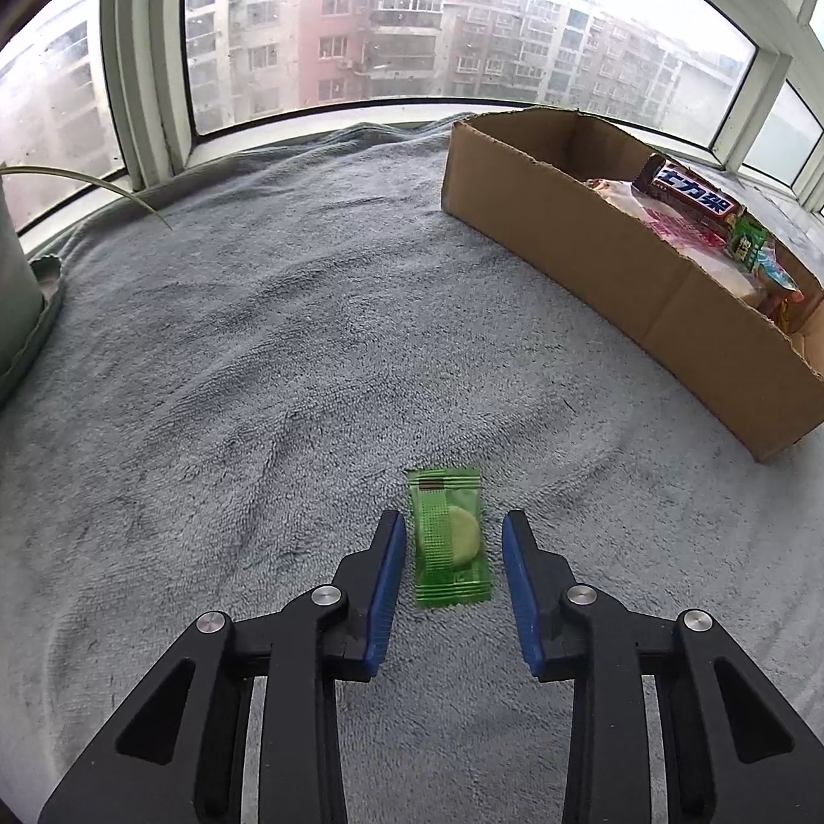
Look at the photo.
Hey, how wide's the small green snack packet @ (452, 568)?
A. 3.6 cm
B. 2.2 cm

B.

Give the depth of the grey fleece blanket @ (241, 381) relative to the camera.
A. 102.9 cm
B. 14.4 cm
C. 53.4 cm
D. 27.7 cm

B.

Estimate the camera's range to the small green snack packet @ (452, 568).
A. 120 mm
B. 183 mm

A.

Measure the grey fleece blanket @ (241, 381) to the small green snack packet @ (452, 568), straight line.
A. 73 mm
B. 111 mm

B.

